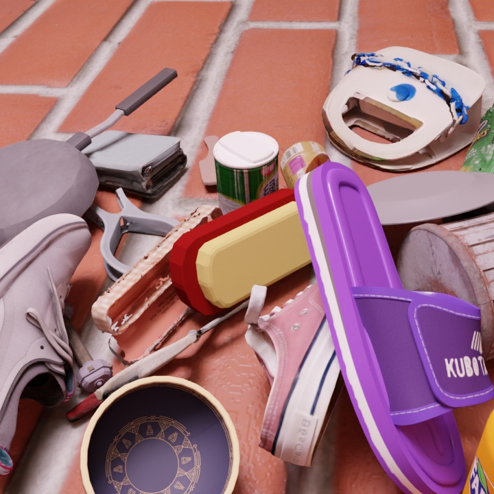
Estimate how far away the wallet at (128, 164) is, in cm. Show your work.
Edge pixels: (82, 151), (186, 162)
Actual size across the line of sight ≈ 13.4 cm
Apparent size = √((186 - 82)² + (162 - 151)²) = 105 px
Focal length ≈ 630 px
Depth = focal length × actual size / apparent size = 630 × 13.4 / 105 = 80.4 cm
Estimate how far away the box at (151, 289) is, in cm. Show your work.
Edge pixels: (95, 326), (220, 210)
Actual size across the line of sight ≈ 16.8 cm
Apparent size = √((220 - 95)² + (326 - 210)²) = 171 px
Depth = focal length × actual size / apparent size = 630 × 16.8 / 171 = 61.9 cm
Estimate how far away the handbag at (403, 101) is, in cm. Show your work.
Edge pixels: (321, 112), (481, 112)
Actual size across the line of sight ≈ 21.5 cm
Apparent size = 481 - 321 = 160 px
Depth = focal length × actual size / apparent size = 630 × 21.5 / 160 = 84.7 cm
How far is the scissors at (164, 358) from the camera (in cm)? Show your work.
Edge pixels: (67, 416), (248, 301)
Actual size across the line of sight ≈ 18.6 cm
Apparent size = √((248 - 67)² + (416 - 301)²) = 214 px
Depth = focal length × actual size / apparent size = 630 × 18.6 / 214 = 54.8 cm
